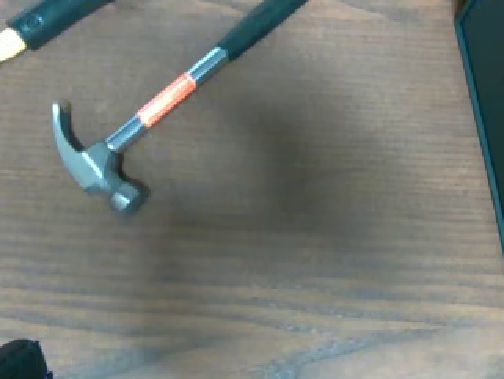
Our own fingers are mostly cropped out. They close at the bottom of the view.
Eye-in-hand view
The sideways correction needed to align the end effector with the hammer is 10.0 centimeters to the left.
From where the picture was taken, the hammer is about 24.7 centimeters away.
